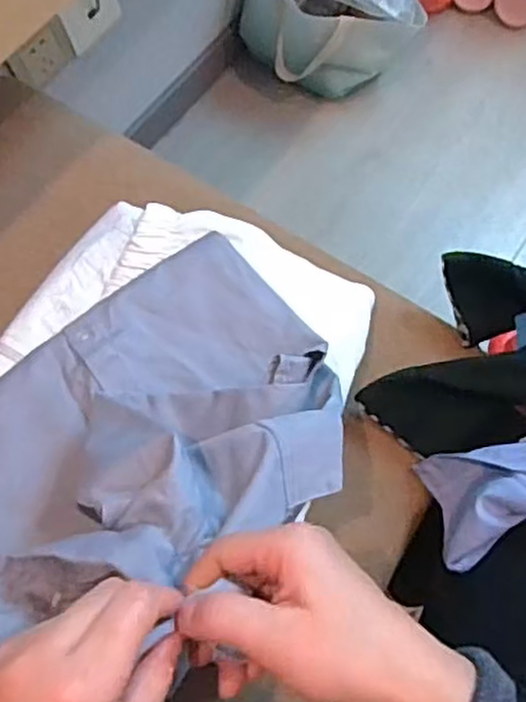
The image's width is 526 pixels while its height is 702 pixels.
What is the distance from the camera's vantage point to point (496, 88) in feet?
3.834

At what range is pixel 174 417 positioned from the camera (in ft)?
1.686

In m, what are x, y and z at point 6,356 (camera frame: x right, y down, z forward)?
(-0.191, 0.003, 0.571)

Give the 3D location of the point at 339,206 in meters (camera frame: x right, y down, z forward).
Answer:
(0.120, -0.229, 1.137)

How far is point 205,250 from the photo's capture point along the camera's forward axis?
578mm

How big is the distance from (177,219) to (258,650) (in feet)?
1.227

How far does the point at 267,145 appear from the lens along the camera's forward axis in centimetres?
117.4

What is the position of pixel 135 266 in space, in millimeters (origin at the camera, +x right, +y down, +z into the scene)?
(-101, -68, 594)

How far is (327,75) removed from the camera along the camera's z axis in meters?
1.146

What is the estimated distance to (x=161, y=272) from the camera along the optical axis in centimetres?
57.3

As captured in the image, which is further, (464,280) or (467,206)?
(467,206)

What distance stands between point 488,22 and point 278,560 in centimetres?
114.5

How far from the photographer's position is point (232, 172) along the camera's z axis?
3.757 ft

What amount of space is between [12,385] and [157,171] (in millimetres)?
266

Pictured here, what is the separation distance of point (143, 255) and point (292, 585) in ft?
1.096

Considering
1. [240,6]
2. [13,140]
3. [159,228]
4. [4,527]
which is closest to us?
[4,527]

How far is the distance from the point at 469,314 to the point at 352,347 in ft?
0.387

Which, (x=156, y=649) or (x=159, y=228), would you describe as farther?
(x=159, y=228)

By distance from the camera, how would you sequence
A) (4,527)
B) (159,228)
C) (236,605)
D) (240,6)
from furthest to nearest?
(240,6) > (159,228) > (4,527) > (236,605)

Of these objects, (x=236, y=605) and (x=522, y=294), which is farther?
(x=522, y=294)

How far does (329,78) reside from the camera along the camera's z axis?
3.766 feet

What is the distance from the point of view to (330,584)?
13.12 inches

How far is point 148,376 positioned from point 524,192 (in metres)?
0.815
